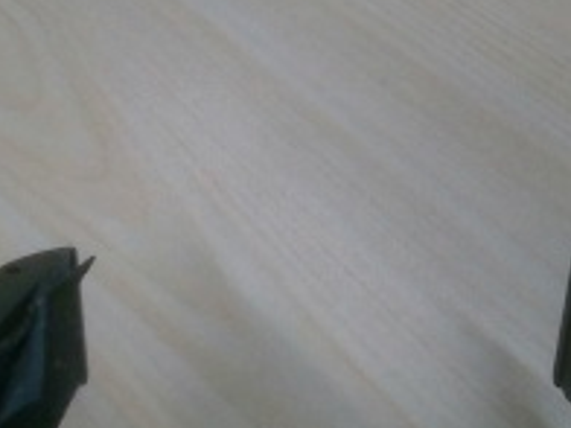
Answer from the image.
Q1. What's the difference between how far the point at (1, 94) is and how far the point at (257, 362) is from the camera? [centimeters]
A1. 3.9 cm

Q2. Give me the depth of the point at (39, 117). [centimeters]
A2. 15.5 cm

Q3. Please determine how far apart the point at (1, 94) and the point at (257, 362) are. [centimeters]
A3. 9.8 cm

